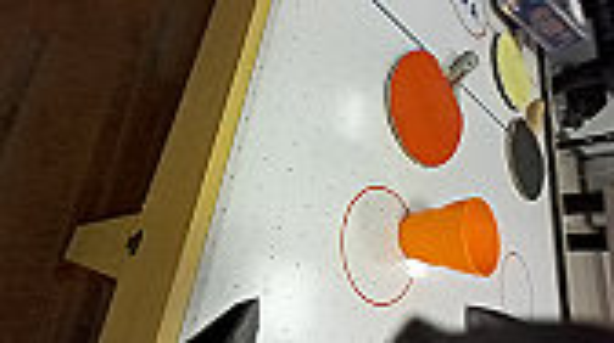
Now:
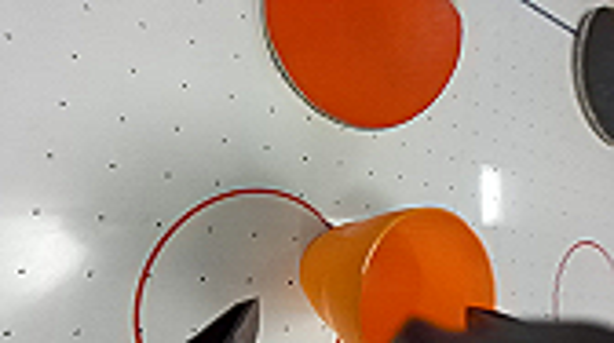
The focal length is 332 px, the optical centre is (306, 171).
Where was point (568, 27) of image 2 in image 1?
[503, 126]
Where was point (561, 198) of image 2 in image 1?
[502, 223]
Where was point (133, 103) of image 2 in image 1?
[342, 135]
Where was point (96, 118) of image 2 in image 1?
[331, 140]
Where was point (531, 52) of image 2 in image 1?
[488, 137]
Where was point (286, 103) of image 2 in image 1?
[392, 146]
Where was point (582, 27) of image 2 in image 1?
[511, 127]
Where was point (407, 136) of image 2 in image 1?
[438, 173]
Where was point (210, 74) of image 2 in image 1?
[367, 126]
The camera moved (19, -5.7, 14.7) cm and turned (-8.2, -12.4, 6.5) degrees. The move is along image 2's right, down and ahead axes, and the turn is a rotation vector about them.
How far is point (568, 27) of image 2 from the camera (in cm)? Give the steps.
In image 1: (503, 126)
Lens distortion: small
Corrected for the turn = (503, 126) rotated by (8.2, 12.4, -6.5) degrees = (616, 31)
Disparity in x = 616 - 568 = 48 px
Pixels from centre = 616 - 306 = 310 px
Depth = (focal length × move right - pixels from centre × move ahead) / disparity = (332 × 19 - 310 × 14.7) / 48 = (6308 - 4557) / 48 = 1751 / 48 = 36.5 cm
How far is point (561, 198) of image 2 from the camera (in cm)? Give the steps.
In image 1: (502, 223)
Lens distortion: small
Corrected for the turn = (502, 223) rotated by (8.2, 12.4, -6.5) degrees = (616, 149)
Disparity in x = 616 - 561 = 55 px
Pixels from centre = 616 - 306 = 310 px
Depth = (focal length × move right - pixels from centre × move ahead) / disparity = (332 × 19 - 310 × 14.7) / 55 = (6308 - 4557) / 55 = 1751 / 55 = 31.8 cm
